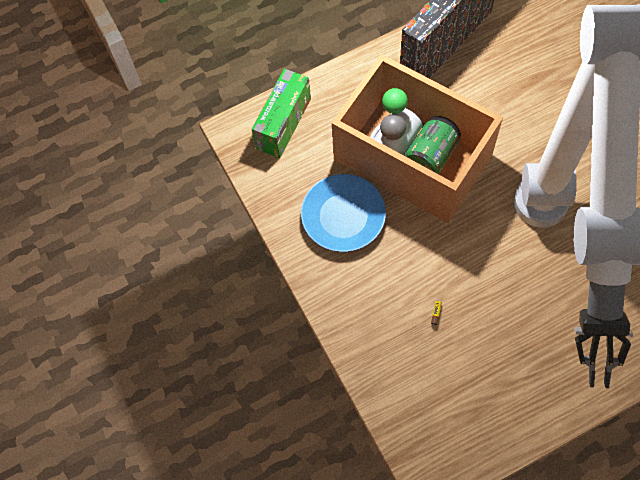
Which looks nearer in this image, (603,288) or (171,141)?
(603,288)

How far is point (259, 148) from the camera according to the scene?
2.102 meters

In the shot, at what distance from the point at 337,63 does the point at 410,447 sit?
3.010 ft

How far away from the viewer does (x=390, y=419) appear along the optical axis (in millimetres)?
1868

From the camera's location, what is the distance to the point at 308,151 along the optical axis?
2107mm

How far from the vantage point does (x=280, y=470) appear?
273.9cm

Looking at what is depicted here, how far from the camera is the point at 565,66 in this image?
216.4cm

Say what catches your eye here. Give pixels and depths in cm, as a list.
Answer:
- jar [434,143]: 199.0 cm
- box [281,113]: 203.9 cm

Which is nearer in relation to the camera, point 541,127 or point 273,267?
point 541,127

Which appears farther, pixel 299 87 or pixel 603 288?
pixel 299 87

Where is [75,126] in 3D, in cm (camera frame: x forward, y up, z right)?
(321.5, 39.7, -85.5)

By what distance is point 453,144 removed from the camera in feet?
6.631

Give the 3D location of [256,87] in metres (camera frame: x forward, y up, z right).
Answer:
(3.245, 0.538, -0.224)

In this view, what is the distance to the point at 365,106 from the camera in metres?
2.054

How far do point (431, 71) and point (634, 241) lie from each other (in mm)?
868

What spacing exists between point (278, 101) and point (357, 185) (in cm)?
25.7

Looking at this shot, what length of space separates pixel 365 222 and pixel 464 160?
27.1 centimetres

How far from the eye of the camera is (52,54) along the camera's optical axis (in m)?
3.333
